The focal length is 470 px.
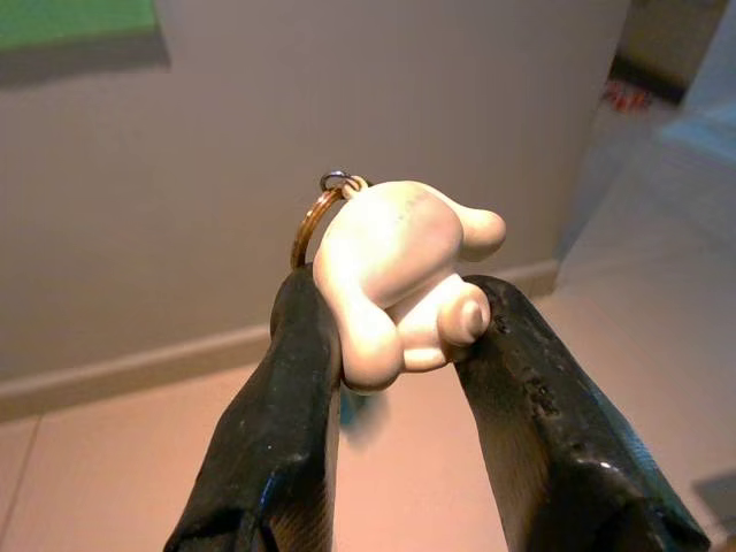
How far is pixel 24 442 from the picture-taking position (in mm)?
889

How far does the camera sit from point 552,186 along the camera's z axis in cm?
86.7

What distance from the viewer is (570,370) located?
6.7 centimetres

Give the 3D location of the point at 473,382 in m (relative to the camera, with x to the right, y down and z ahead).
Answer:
(0.020, 0.021, 0.087)

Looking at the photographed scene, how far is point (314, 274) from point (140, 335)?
2.891 ft

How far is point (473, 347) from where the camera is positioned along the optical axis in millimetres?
86

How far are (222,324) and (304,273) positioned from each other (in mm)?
845

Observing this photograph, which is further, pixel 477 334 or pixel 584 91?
pixel 584 91

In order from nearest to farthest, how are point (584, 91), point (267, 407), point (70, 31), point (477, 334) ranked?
point (267, 407)
point (477, 334)
point (70, 31)
point (584, 91)

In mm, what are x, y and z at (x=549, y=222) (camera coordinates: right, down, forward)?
(357, -96, 915)

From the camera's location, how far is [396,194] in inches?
3.38

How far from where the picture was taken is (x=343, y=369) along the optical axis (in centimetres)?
7.8

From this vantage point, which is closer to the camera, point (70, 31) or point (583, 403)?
point (583, 403)

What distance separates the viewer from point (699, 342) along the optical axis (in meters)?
0.894

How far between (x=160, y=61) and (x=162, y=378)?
604mm

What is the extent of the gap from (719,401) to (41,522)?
1192 mm

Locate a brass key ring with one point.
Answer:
(313,224)

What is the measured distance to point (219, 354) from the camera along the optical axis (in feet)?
2.983
